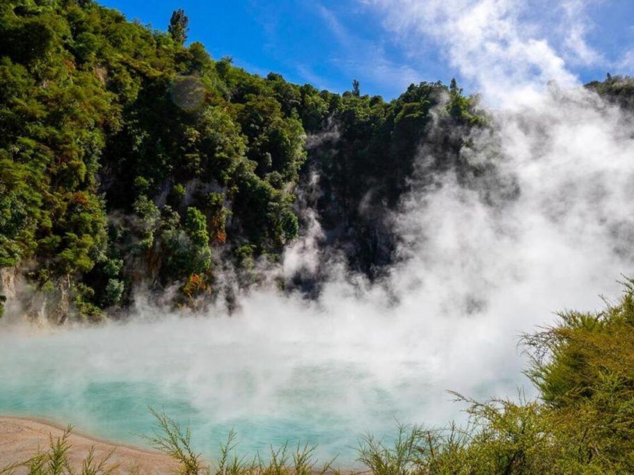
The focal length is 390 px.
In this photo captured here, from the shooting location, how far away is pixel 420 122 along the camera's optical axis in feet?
127

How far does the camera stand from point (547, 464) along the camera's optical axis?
3644mm

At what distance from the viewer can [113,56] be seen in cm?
2884

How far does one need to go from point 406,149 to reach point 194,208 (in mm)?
22915

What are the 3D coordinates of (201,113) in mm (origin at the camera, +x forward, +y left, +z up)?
(30254, 8921, 9597)

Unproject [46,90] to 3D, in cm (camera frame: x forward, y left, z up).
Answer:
(2019, 1381, 750)

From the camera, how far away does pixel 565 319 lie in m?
7.61

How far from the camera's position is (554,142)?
34392 millimetres

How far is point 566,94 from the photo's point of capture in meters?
36.7

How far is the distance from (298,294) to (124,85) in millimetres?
20912

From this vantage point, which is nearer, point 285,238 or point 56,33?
point 56,33

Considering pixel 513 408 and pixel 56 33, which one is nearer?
pixel 513 408

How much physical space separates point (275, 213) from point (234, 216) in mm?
3384

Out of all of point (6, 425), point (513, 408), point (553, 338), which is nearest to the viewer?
point (513, 408)

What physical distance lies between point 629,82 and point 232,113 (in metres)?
36.0

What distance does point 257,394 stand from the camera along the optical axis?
42.7ft

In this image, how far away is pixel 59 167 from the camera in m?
20.3

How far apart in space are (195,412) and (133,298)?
1507 cm

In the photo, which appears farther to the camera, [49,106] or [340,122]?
[340,122]

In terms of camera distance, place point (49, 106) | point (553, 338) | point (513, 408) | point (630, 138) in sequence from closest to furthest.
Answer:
point (513, 408), point (553, 338), point (49, 106), point (630, 138)

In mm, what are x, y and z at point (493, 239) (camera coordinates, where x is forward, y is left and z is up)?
(32340, -14995, -175)

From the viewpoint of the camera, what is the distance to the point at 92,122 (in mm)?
22780

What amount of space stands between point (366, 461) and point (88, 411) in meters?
10.1
